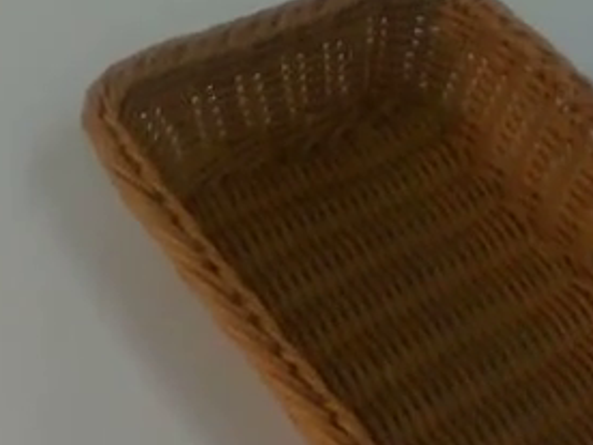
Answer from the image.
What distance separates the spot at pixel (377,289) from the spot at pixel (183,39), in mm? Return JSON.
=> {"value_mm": 126}
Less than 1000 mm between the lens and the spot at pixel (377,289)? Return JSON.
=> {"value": true}
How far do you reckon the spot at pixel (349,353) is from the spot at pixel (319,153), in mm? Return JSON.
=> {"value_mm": 107}
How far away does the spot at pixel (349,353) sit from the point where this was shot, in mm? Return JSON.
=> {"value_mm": 504}
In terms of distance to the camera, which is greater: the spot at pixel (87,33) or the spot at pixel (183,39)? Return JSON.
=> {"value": "spot at pixel (87,33)"}
